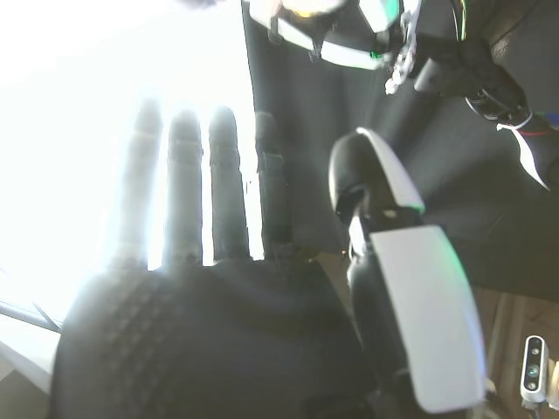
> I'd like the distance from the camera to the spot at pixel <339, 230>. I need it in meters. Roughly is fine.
About 1.06 meters.
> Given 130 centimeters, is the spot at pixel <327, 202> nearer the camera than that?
yes
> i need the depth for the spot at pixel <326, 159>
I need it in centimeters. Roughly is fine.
Somewhere near 88 centimeters.
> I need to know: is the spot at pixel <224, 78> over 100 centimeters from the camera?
no
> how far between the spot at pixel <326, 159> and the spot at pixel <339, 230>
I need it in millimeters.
About 304 millimeters, straight-line.
